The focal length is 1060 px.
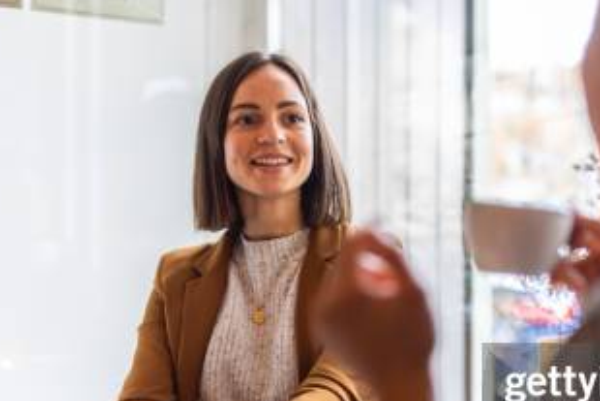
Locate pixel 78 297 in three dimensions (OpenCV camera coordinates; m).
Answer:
(-0.55, 0.24, 2.69)

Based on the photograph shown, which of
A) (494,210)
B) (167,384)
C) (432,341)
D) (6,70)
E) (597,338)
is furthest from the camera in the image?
(6,70)

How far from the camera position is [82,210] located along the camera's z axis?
270cm

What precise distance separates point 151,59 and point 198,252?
92cm

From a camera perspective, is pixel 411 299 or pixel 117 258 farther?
pixel 117 258

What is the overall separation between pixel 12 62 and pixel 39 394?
813 mm

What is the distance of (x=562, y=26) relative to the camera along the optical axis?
2.64 metres

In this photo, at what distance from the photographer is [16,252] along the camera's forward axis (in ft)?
8.60

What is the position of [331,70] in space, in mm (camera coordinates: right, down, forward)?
(88, -350, 2887)

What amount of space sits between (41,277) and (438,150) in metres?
1.08

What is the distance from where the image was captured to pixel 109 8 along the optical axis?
2.78 m

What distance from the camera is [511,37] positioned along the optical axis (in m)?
2.78

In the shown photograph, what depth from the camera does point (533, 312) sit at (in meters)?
2.25

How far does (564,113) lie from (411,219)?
19.4 inches

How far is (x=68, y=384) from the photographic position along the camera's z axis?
267cm

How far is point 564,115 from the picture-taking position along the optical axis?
2.65m

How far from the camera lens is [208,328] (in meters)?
1.92

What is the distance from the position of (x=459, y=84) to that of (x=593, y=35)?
7.11 feet

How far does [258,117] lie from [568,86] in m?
0.89

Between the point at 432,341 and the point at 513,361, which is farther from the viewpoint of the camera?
the point at 513,361

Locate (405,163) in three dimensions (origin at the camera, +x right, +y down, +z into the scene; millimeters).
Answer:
(285, -99, 2853)

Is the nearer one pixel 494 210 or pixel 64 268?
pixel 494 210

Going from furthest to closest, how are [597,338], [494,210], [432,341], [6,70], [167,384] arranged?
[6,70], [167,384], [494,210], [432,341], [597,338]
